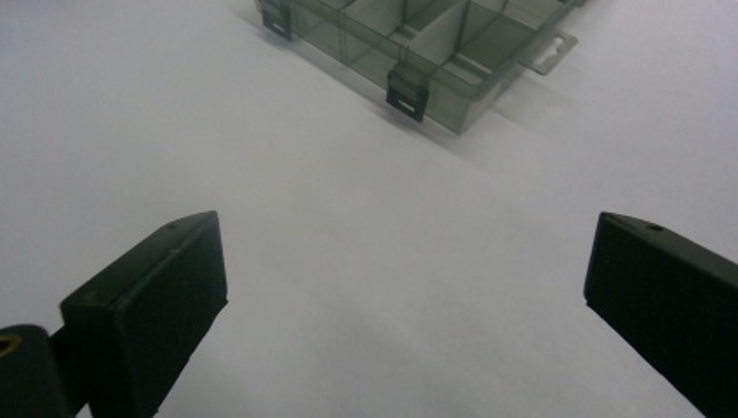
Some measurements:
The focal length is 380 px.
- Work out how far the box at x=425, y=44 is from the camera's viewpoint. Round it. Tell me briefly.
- From the lens, the box at x=425, y=44 is about 23 cm away.
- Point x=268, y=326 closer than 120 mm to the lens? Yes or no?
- No.
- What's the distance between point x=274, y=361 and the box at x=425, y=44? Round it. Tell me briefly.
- Going straight from point x=274, y=361 to the box at x=425, y=44 covers 19 cm.
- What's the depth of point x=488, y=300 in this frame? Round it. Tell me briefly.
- Point x=488, y=300 has a depth from the camera of 18 cm.
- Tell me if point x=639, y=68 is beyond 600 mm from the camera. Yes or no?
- No.
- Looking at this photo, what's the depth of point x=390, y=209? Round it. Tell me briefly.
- The distance from the camera to point x=390, y=209 is 21 cm.
